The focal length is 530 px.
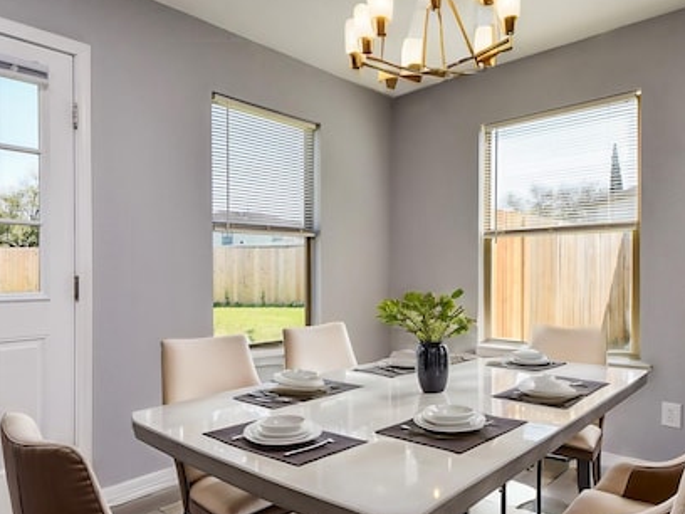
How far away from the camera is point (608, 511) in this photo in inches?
64.9

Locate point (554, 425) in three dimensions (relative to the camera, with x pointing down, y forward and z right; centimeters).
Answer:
(45, 151, 56)

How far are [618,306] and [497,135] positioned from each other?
140 cm

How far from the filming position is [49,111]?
2307mm

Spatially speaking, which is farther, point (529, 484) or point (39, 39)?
point (529, 484)

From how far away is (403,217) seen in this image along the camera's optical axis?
4.45 meters

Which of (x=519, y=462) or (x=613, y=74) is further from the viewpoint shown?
(x=613, y=74)

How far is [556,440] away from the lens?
4.77 feet

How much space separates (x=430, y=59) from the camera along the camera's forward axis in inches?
146

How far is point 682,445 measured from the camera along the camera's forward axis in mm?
3199

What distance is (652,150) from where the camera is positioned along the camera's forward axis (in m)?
3.34

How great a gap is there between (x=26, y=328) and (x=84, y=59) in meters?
1.32

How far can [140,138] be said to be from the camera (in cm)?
268

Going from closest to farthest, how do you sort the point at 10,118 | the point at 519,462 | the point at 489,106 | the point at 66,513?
the point at 66,513
the point at 519,462
the point at 10,118
the point at 489,106

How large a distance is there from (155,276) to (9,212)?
0.80m

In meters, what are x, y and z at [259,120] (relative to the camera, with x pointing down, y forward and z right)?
(-0.91, 3.49, -0.56)

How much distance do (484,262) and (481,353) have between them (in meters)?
0.66

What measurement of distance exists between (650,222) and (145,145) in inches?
114

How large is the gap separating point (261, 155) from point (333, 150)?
0.69m

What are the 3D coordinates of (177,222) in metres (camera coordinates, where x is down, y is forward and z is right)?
(-0.19, 2.88, -0.93)

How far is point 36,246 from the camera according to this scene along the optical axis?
7.44ft

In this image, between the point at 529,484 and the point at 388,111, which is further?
the point at 388,111

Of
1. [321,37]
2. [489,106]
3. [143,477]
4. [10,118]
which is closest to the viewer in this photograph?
[10,118]
